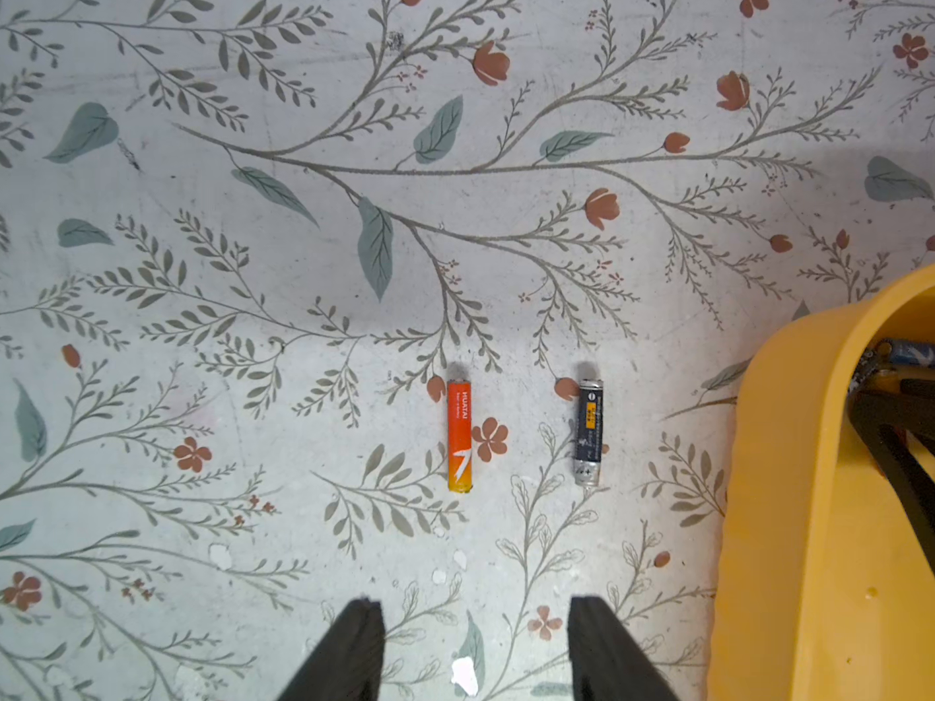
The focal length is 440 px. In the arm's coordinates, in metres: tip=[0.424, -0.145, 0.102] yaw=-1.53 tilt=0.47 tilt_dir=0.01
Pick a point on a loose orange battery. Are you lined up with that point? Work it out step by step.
Loose orange battery: at (461, 435)
Where the gripper would land: (484, 493)
Offset right in the picture ≈ -0.010 m
Offset up in the picture ≈ 0.024 m
Picture right, in the arm's axes = (cos(yaw), sin(yaw)) = (cos(-1.53), sin(-1.53)) = (0.041, -0.999)
Picture up, in the arm's axes = (-sin(yaw), cos(yaw)) = (0.999, 0.041)
Move = offset right × picture right + offset up × picture up = -0.010 × (0.041, -0.999) + 0.024 × (0.999, 0.041) = (0.024, 0.011) m
New position = tip + move = (0.424, -0.145) + (0.024, 0.011) = (0.448, -0.134) m
Length of the move = √(0.024² + 0.011²) = 0.026 m
Lined up (within 0.02 m)? 0.026 ≥ 0.02, so no
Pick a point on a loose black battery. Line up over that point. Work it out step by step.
Loose black battery: at (589, 432)
Where the gripper would land: (484, 493)
Offset right in the picture ≈ 0.044 m
Offset up in the picture ≈ 0.025 m
Picture right, in the arm's axes = (cos(yaw), sin(yaw)) = (cos(-1.53), sin(-1.53)) = (0.041, -0.999)
Picture up, in the arm's axes = (-sin(yaw), cos(yaw)) = (0.999, 0.041)
Move = offset right × picture right + offset up × picture up = 0.044 × (0.041, -0.999) + 0.025 × (0.999, 0.041) = (0.027, -0.043) m
New position = tip + move = (0.424, -0.145) + (0.027, -0.043) = (0.451, -0.188) m
Length of the move = √(0.027² + (-0.043)²) = 0.051 m
Lined up already (within 0.02 m)? 0.051 ≥ 0.02, so no
